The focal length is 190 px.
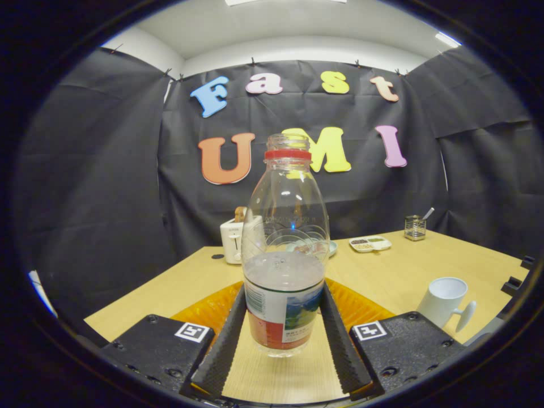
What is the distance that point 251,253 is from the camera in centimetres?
10.9

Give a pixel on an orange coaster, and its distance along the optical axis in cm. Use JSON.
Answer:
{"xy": [203, 311], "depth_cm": 9.2}

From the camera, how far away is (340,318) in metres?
0.081

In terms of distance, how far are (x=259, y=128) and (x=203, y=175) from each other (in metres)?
0.423

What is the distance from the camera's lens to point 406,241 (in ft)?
2.057

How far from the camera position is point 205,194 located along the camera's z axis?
0.951 meters

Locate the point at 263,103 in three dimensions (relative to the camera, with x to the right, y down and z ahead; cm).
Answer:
(-5.5, -66.9, 93.4)

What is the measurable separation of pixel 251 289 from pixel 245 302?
0.024m

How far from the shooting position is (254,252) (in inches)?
4.25

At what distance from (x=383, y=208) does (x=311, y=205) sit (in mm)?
987

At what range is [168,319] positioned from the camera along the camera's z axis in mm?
68

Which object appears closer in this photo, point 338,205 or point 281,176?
point 281,176

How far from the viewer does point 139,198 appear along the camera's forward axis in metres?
0.809

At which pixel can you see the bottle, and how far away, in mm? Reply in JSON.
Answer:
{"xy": [285, 254], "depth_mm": 102}

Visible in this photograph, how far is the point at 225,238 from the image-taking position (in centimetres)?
61.3

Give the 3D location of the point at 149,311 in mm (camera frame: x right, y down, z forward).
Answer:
(-282, 272, 277)

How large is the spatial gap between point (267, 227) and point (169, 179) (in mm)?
1034

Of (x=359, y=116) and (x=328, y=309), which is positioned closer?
(x=328, y=309)

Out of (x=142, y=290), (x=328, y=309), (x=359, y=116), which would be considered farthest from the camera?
(x=359, y=116)
